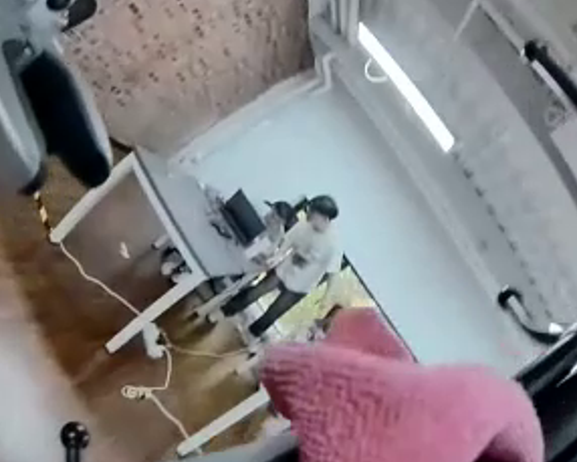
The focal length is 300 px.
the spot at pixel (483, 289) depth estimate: 3.08 m
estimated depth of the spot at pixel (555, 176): 1.36 m
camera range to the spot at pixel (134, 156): 1.52 m
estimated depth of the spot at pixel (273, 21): 2.73 m
